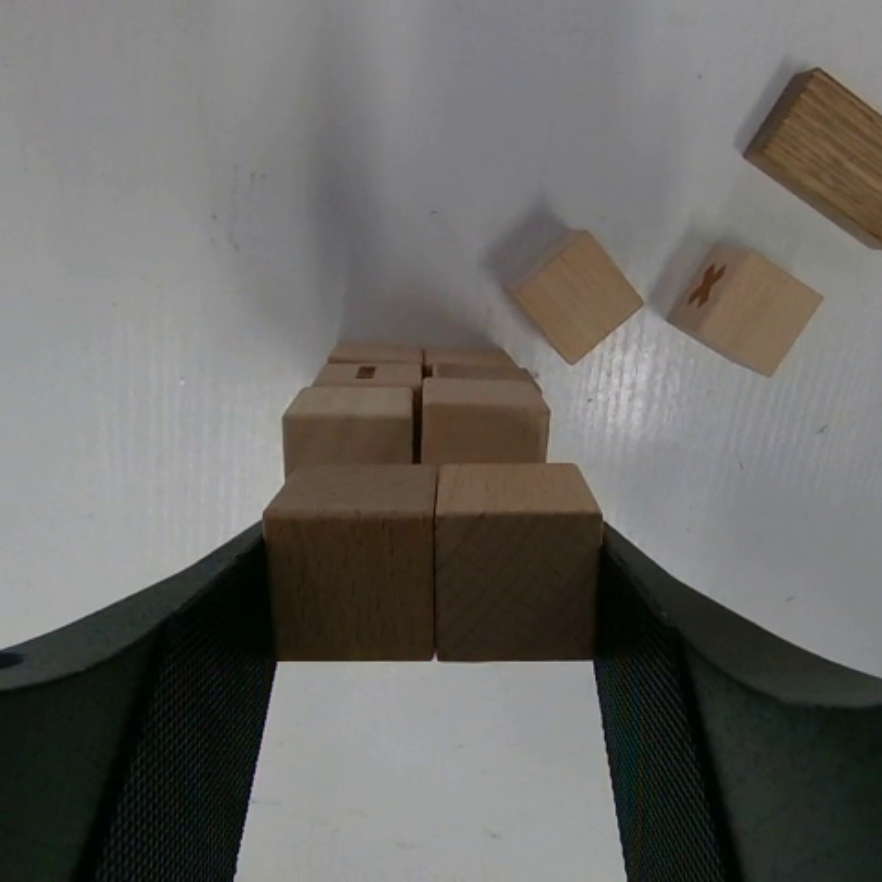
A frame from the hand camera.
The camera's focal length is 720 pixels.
Query: With the origin at the marked cube at [348, 528] and x increasing to the right in the image, is the oak block at [825, 146]'s x coordinate negative or positive?
Result: Positive.
Query: From the camera's angle, does the marked cube at [348, 528] head right if it's pushed at the plain cube at [519, 528]?
Result: Yes.
Query: To shift a zoomed-in viewing window from the plain cube at [519, 528] over to the oak block at [825, 146], would the window move left or right?
Result: Right.
Query: Cropping away the lower part of the picture bit by bit, which of the marked cube at [348, 528] or the oak block at [825, 146] is the last to remain?
Result: The oak block.
Query: If the plain cube at [519, 528] were perfectly sharp in this shot, would any blur on the oak block at [825, 146] come from it being behind the focus or in front of the focus?
Result: Behind the focus.
